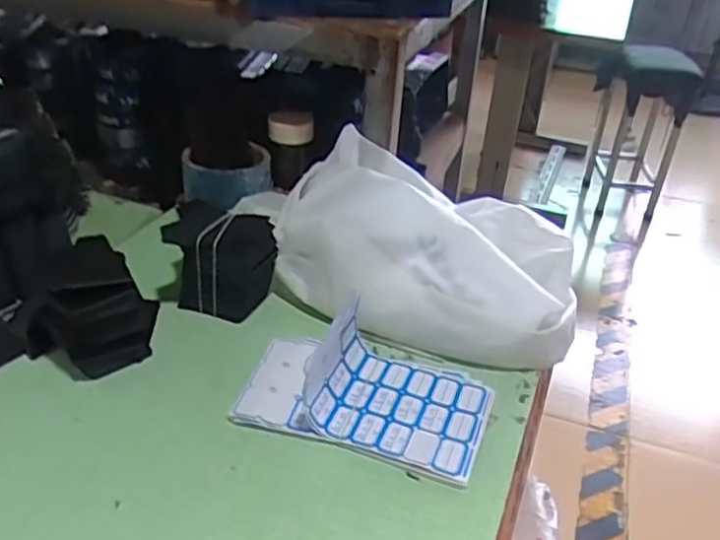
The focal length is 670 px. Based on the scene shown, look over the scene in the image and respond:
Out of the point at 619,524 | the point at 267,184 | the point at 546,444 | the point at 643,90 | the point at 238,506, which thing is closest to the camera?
the point at 238,506

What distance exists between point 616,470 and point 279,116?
3.868 feet

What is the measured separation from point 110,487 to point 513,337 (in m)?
0.382

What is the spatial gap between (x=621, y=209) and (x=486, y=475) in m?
2.454

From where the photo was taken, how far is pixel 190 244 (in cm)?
66.9

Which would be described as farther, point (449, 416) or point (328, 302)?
point (328, 302)

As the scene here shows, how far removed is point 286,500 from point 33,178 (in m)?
0.426

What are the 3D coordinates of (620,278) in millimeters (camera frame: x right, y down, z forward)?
(888, 29, 2286)

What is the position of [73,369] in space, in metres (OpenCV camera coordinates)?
(-0.268, 0.092, 0.624)

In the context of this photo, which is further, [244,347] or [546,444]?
[546,444]

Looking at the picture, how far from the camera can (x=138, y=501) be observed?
1.686 feet

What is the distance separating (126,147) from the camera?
0.922 metres

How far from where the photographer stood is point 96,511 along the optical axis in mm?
504

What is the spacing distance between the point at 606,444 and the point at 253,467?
4.219 ft

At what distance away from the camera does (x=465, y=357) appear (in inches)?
26.55

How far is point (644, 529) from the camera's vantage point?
1729mm

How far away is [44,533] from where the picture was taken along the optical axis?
19.10 inches

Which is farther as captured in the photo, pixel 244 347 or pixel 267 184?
pixel 267 184

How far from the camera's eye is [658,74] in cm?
230.5

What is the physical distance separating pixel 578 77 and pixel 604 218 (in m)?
0.583

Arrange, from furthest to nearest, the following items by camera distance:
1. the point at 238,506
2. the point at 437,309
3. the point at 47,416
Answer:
the point at 437,309, the point at 47,416, the point at 238,506

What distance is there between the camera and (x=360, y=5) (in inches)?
28.65

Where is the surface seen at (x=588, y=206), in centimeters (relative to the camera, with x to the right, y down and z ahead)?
(94.3, -26.2, 276.3)
